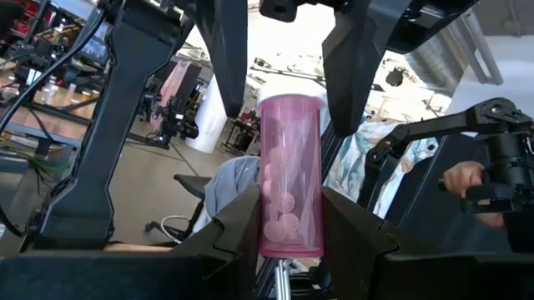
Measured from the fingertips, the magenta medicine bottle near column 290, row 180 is 1.8 centimeters away.
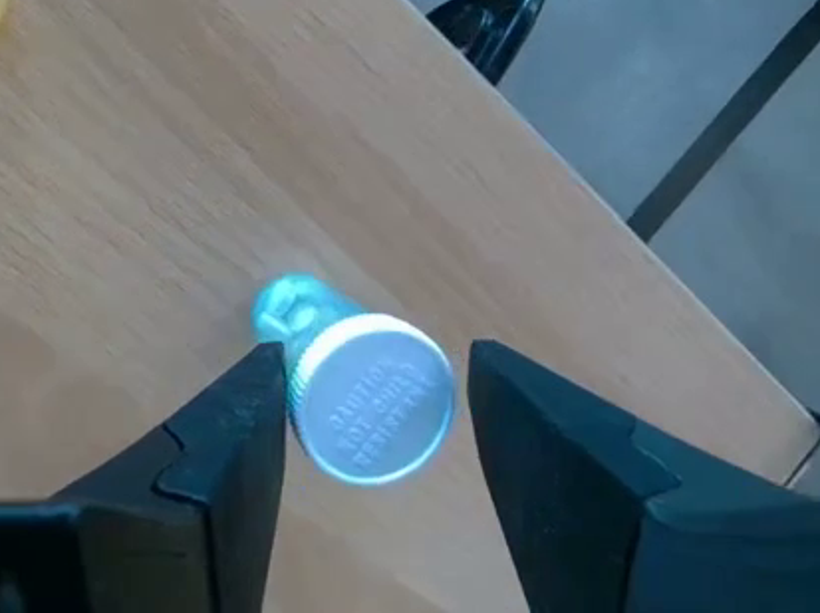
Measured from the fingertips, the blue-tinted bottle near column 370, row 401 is 1.6 centimeters away.
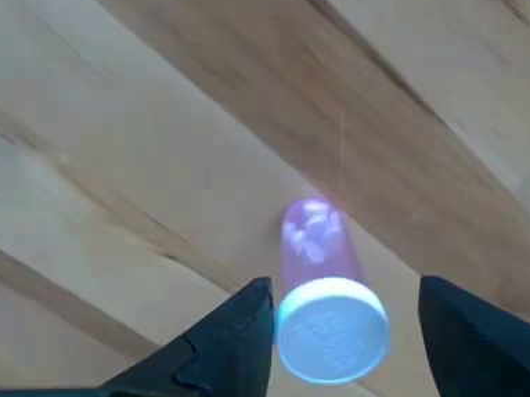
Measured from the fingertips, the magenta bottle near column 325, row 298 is 1.4 centimeters away.
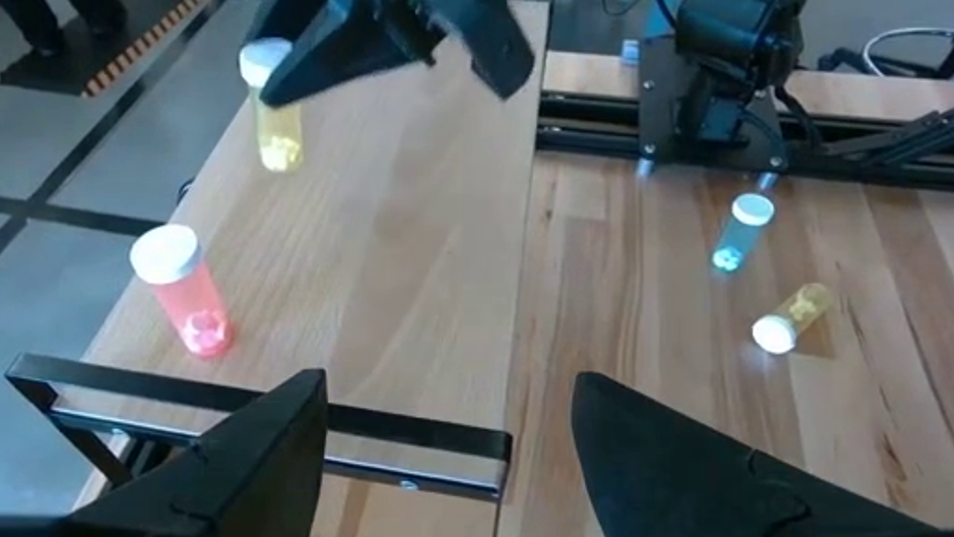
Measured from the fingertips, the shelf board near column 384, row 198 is 24.2 centimeters away.
